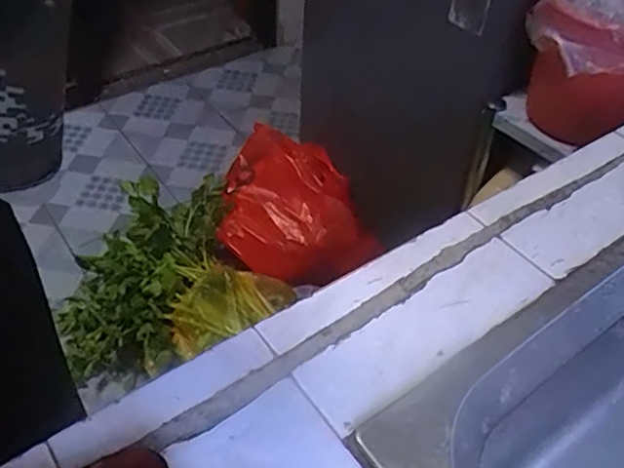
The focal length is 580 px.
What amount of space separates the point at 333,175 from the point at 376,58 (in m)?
0.275

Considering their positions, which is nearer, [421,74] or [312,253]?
[421,74]

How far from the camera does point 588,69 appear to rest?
2.512 feet

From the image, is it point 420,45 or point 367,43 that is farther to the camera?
point 367,43

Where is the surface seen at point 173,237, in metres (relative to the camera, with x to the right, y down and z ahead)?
(-0.297, 0.007, 1.240)

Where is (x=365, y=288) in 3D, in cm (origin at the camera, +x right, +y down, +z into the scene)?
(4.1, 4.2, 45.0)

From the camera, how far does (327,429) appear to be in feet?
1.231

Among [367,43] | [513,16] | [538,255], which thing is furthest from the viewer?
[367,43]

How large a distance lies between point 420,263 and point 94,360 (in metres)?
0.899

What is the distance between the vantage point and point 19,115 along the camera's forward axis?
0.964ft

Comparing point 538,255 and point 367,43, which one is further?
point 367,43

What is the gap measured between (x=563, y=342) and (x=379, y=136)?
2.823 ft

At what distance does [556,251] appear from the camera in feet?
1.606

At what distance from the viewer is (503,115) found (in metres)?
0.898

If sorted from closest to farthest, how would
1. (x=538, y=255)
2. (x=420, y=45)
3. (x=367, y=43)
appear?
(x=538, y=255), (x=420, y=45), (x=367, y=43)

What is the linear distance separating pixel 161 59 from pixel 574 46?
1.531 meters

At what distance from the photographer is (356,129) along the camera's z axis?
4.191 feet

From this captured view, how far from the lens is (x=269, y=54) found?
6.496ft

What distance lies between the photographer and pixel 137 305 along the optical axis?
113.6 centimetres

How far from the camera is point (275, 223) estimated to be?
4.198 ft

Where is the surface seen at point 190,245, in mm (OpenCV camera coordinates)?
(-258, 24, 1231)

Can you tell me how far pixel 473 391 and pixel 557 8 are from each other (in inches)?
23.74

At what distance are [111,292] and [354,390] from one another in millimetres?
842
